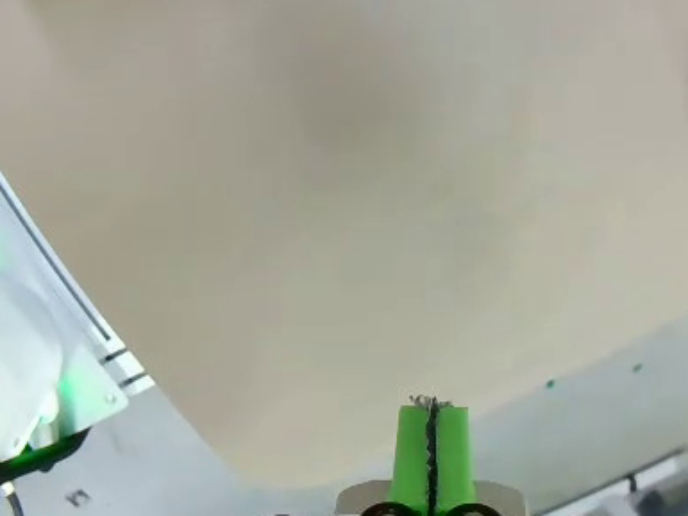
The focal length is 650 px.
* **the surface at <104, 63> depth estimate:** 32.3 centimetres
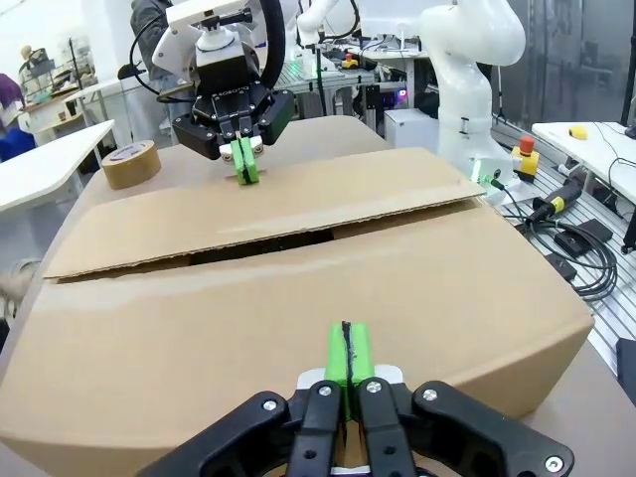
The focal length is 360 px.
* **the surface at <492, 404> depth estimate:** 16.5 centimetres
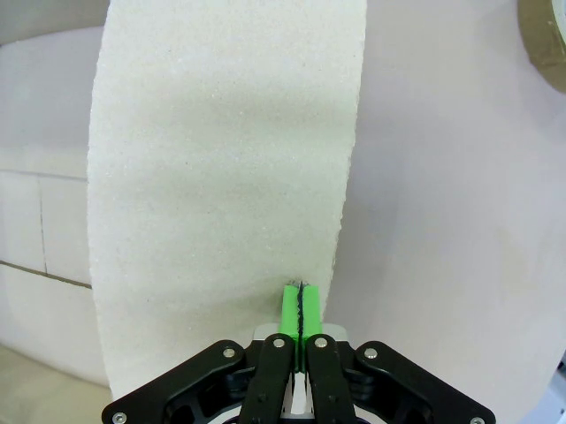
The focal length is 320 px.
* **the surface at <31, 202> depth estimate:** 22.5 centimetres
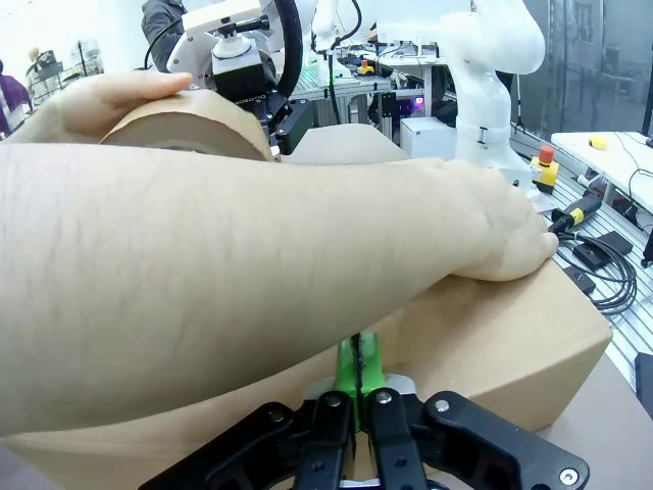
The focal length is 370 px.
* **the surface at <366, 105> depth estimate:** 234.8 centimetres
